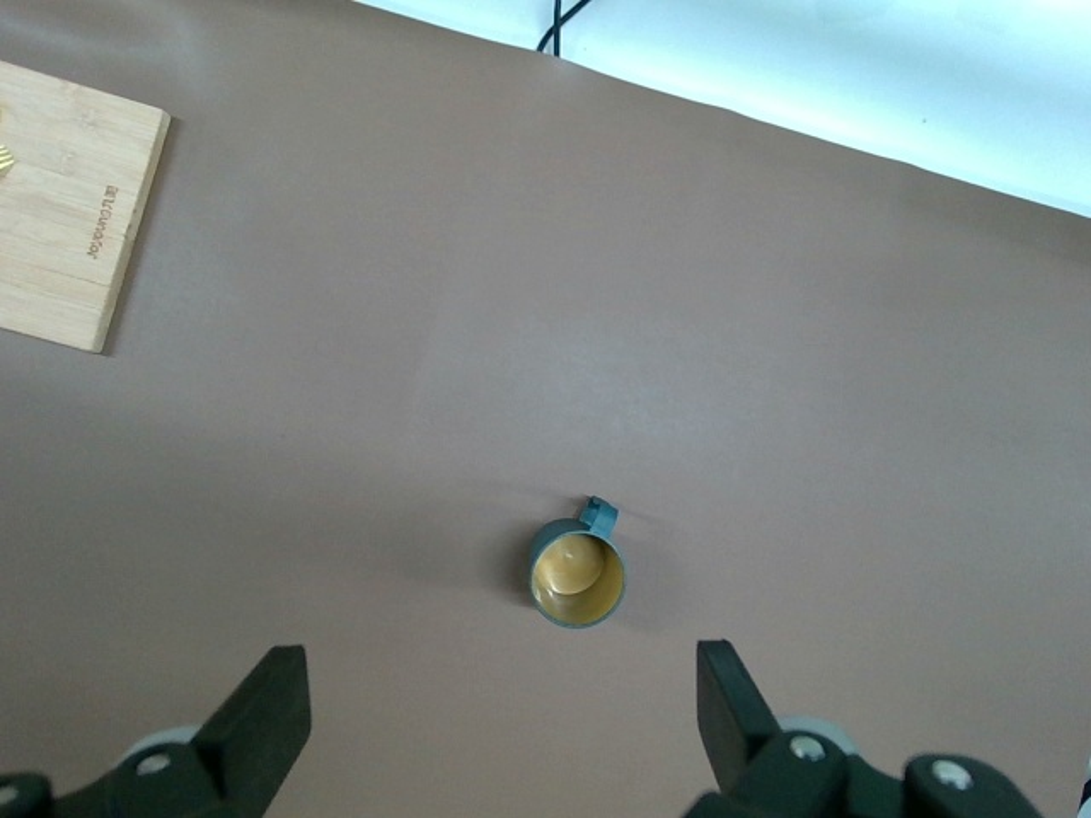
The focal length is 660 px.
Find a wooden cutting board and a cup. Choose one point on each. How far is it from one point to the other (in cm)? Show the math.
Wooden cutting board: pixel (86, 145), depth ≈ 60.9 cm
Cup: pixel (577, 570), depth ≈ 64.0 cm
Gap in the image plane ≈ 61.0 cm
Depth gap = 64.0 - 60.9 = 3.1 cm
Distance = √(gap in the image plane² + depth gap²) = √(61.0² + 3.1²) = 61.1 cm
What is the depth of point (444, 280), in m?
0.64
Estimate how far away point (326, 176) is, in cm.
63.7
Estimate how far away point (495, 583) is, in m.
0.64
